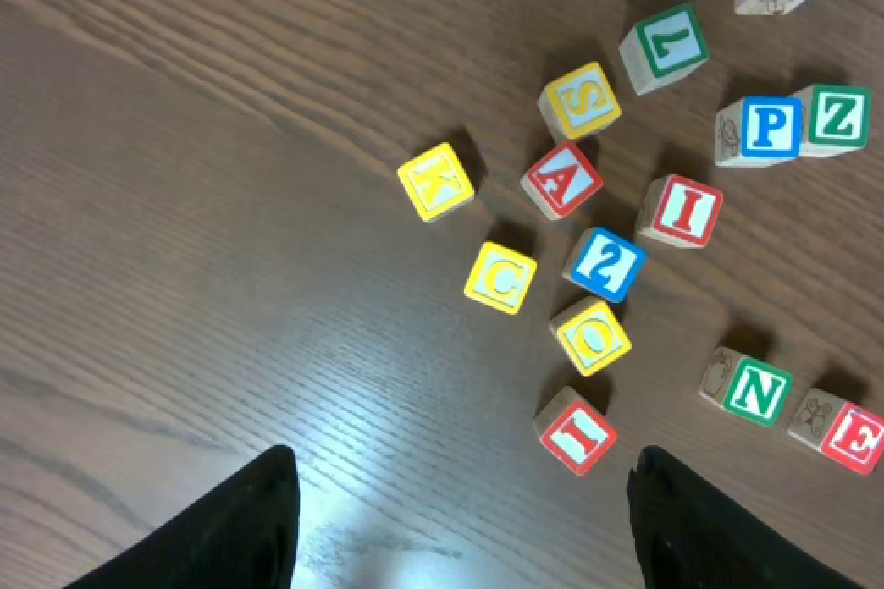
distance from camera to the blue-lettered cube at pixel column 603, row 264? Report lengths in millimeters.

277 mm or so.

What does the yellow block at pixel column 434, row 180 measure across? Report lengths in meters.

I'd estimate 0.030 m.

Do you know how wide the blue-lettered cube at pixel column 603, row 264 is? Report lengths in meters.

I'd put it at 0.034 m.

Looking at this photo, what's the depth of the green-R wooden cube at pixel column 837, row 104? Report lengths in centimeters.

Close to 27.1 cm.

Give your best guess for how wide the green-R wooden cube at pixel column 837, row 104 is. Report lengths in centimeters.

The green-R wooden cube at pixel column 837, row 104: about 3.2 cm.

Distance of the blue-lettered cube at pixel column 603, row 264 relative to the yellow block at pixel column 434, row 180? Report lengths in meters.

Around 0.095 m.

